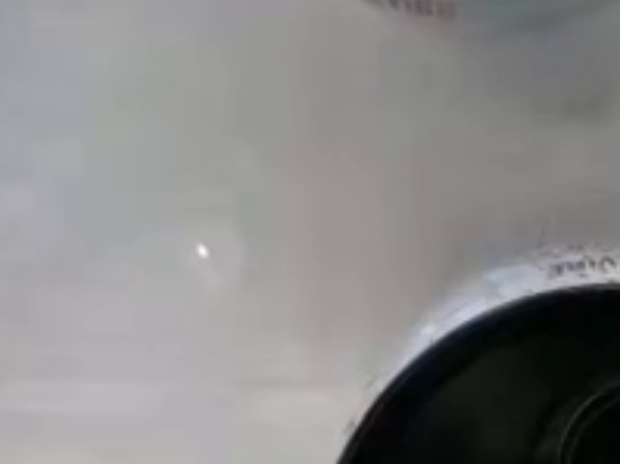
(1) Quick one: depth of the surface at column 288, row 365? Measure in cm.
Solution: It's about 26.3 centimetres away.
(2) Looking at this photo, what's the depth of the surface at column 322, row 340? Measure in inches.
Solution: Maybe 10.2 inches.
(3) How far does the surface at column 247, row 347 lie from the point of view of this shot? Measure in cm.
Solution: Roughly 26.6 centimetres.
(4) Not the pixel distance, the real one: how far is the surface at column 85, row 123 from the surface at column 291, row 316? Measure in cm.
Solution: ~7.0 centimetres
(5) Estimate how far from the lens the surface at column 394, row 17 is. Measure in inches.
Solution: It's 10.0 inches away.
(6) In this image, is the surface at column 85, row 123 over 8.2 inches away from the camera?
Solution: yes
